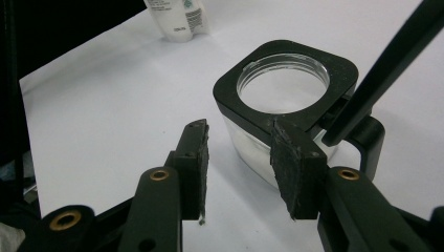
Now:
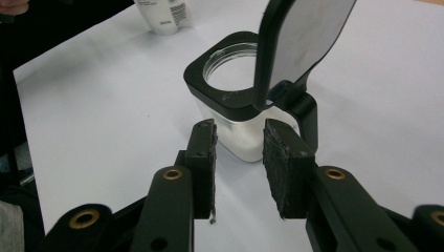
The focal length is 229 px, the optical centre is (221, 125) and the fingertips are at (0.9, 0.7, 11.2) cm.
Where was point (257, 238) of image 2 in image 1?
out of view
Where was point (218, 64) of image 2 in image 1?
[250, 78]
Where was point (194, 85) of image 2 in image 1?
[224, 103]
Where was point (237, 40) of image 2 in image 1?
[273, 50]
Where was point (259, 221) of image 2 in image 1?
out of view
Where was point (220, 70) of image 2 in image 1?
[252, 85]
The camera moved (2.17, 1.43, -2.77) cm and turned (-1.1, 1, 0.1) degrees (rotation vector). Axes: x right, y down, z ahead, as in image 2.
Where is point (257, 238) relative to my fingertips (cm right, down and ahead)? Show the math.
In image 1: out of view, so can't triangulate
Depth ≈ 17.2 cm
Right of the camera = (x − centre x) × depth / focal length = (257 − 221) × 17.2 / 229 = 2.7 cm
Down from the camera = (y − centre y) × depth / focal length = (238 − 125) × 17.2 / 229 = 8.5 cm
Offset = (right, down, depth) − fingertips = (2.7, 8.5, 17.2) − (0.9, 0.7, 11.2) = (1.8, 7.8, 6.0) cm
Is that point where the fingertips would close? no
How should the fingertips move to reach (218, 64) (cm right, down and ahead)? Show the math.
In image 1: (250, 78)
Lens distortion: small
Without the rotation = (250, 78) rotated by (1.1, -1, -0.1) degrees = (246, 73)
Shift in x = 246 − 218 = 28 px
Pixels from centre = 246 − 221 = 25 px
Depth = (focal length × move right − pixels from centre × move ahead) / shift = (229 × 2.17 − 25 × (-2.77)) / 28 = (496.93 − (-69.25)) / 28 = 566.18 / 28 = 20.2 cm
Right of the camera = (x − centre x) × depth / focal length = (218 − 221) × 20.2 / 229 = -0.3 cm
Down from the camera = (y − centre y) × depth / focal length = (64 − 125) × 20.2 / 229 = -5.4 cm
Offset = (right, down, depth) − fingertips = (-0.3, -5.4, 20.2) − (0.9, 0.7, 11.2) = (-1.2, -6.1, 9.0) cm
Is that point where the fingertips would close? no
